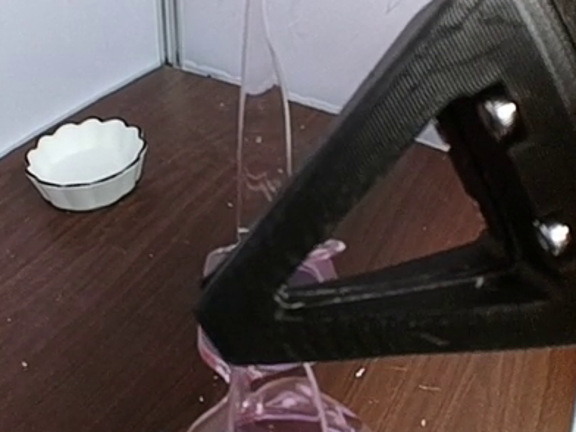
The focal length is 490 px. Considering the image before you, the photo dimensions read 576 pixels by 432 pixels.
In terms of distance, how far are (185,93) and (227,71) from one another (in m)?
0.137

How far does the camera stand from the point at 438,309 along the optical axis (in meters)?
0.078

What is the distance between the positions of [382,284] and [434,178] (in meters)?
0.528

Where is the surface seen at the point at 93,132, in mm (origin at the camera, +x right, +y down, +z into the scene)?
(-236, -101, 563)

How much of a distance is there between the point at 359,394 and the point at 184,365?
0.452ft

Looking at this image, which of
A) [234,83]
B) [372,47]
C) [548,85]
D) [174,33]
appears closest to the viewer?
[548,85]

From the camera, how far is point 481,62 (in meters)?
0.061

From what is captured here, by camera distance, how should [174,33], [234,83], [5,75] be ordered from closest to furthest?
[5,75] → [234,83] → [174,33]

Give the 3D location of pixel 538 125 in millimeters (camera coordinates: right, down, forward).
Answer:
(34, -12, 61)

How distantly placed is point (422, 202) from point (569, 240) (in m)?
0.496

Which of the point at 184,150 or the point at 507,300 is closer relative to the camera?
the point at 507,300

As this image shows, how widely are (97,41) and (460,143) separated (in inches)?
29.43

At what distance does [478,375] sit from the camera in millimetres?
375

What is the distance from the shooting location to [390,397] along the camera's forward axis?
35.9cm

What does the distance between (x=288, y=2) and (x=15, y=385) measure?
24.50 inches

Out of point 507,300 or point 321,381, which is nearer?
point 507,300

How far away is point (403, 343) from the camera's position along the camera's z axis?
8.1cm

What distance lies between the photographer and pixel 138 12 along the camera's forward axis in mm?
747

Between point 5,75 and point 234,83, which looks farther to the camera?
point 234,83

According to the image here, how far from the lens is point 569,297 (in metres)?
0.069

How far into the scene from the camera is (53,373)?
0.352m

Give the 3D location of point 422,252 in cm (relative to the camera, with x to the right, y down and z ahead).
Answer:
(13.5, 3.6, 48.5)

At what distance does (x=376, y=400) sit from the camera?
357 mm
